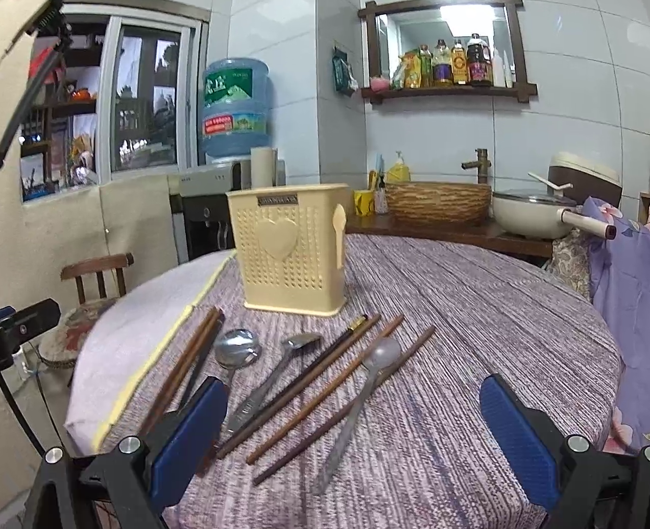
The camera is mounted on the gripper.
In three-dimensional space, how far apart are point x=410, y=297 and point x=223, y=428?
Answer:
11.9 in
Let me check the distance from point x=482, y=330 to point x=207, y=515.
Answer:
12.5 in
what is distance of point x=207, y=515 to the camera
Answer:
4.9 in
Let me know the depth of point x=482, y=330.
Answer:
12.4 in
